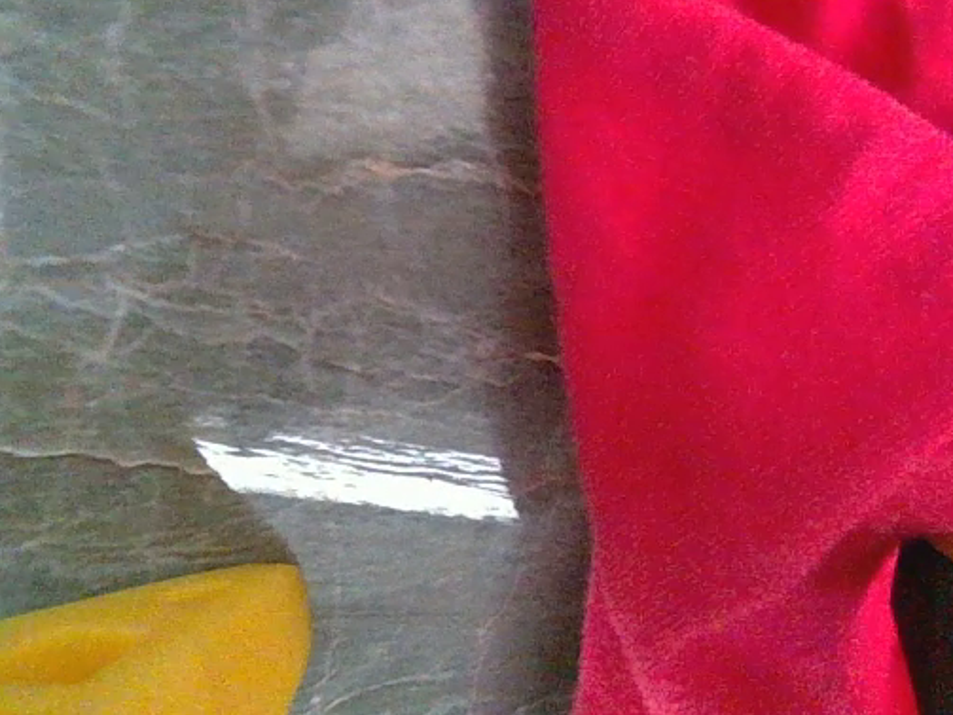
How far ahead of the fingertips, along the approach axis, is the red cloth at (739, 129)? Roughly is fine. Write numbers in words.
Nineteen millimetres.
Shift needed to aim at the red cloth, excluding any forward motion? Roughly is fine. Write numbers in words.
Seventeen millimetres right, fifty-one millimetres up.
